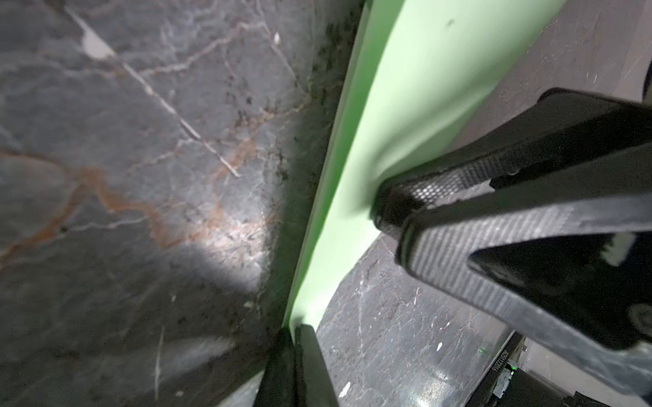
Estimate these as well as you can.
I need the actual distance from the spot at (303,4) to the spot at (168,333), not the on-screen one.
(A) 4.8 cm
(B) 8.1 cm
Answer: (B)
What distance is the spot at (168,333) from the camera at?
(A) 25.5 cm
(B) 6.7 cm
(C) 13.1 cm
Answer: (B)
distance from camera to the spot at (270,247)?
(A) 4.5 cm
(B) 8.1 cm
Answer: (B)
How distant is the spot at (544,139) from the spot at (270,247)?
(A) 8.4 cm
(B) 5.7 cm
Answer: (A)
